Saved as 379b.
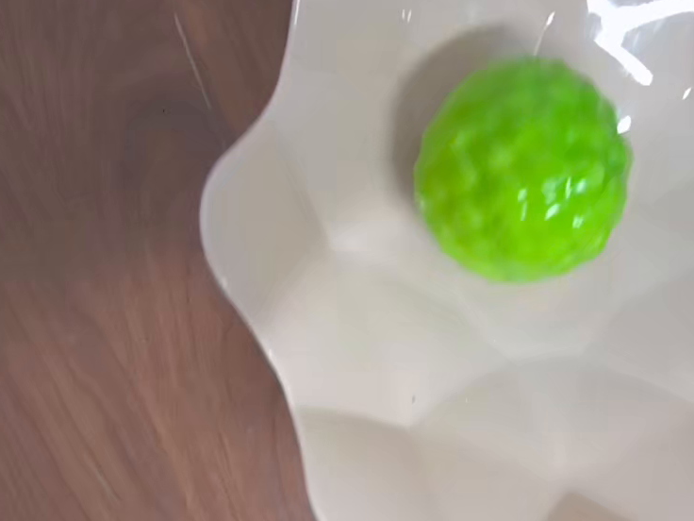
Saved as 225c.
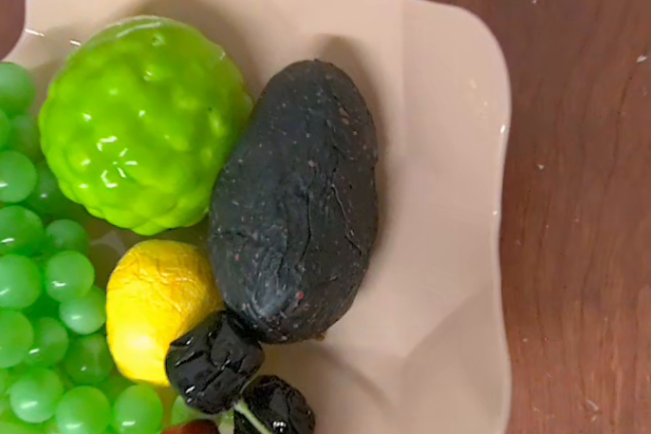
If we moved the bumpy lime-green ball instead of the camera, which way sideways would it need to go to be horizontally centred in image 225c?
Right
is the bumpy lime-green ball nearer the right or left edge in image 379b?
Right
